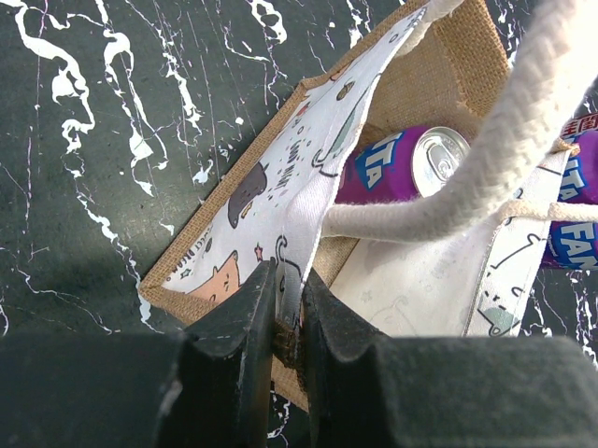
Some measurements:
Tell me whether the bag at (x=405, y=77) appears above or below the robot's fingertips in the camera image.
above
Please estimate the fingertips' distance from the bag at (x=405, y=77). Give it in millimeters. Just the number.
165
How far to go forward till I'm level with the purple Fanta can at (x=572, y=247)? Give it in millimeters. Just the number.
120
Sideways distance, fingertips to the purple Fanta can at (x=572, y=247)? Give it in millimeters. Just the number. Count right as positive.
+259
